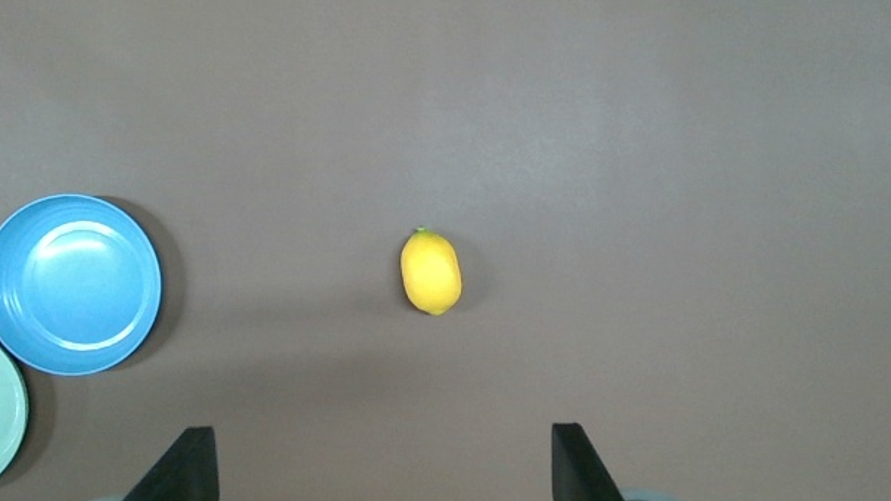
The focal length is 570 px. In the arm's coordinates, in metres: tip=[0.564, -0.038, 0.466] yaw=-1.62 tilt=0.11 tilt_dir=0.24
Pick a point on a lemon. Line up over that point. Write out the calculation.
Lemon: at (427, 258)
Going straight down, the gripper lands at: (422, 282)
Error right in the image ≈ 0.006 m
Error up in the image ≈ 0.023 m
Image right, in the arm's axes = (cos(yaw), sin(yaw)) = (cos(-1.62), sin(-1.62)) = (-0.049, -0.999)
Image up, in the arm's axes = (-sin(yaw), cos(yaw)) = (0.999, -0.049)
Move = error right × image right + error up × image up = 0.006 × (-0.049, -0.999) + 0.023 × (0.999, -0.049) = (0.023, -0.007) m
New position = tip + move = (0.564, -0.038) + (0.023, -0.007) = (0.587, -0.045) m
Distance to move = √(0.023² + (-0.007)²) = 0.024 m
Already lined up (within 0.02 m)? 0.024 ≥ 0.02, so no
